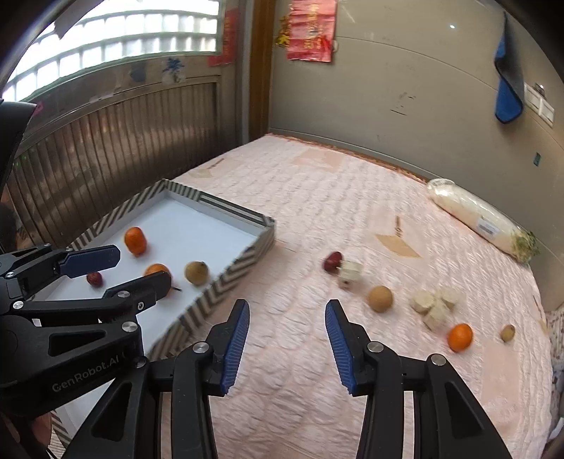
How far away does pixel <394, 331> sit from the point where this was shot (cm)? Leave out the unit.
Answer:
18.8
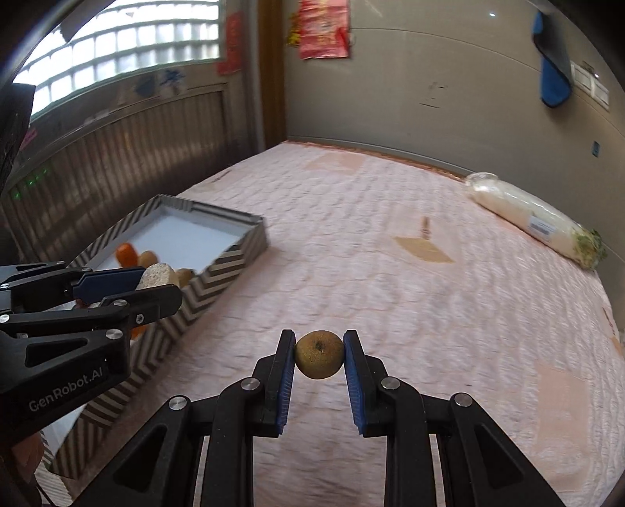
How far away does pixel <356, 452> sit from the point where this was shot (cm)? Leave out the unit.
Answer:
11.8
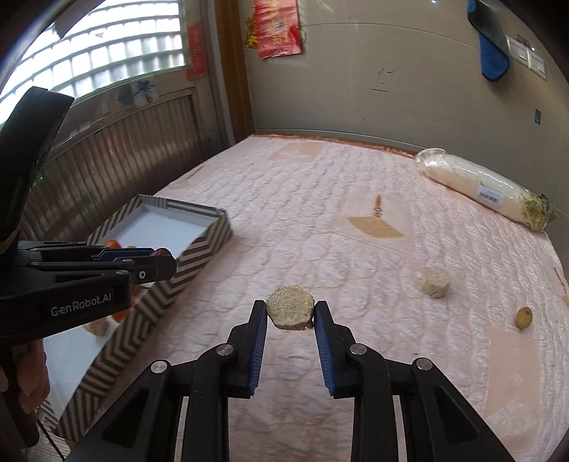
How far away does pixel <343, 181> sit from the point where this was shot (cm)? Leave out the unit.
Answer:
34.7
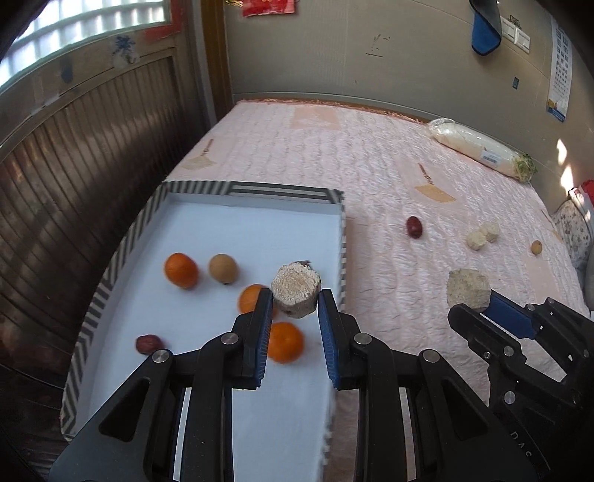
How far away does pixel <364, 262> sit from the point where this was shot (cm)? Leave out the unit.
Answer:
22.2
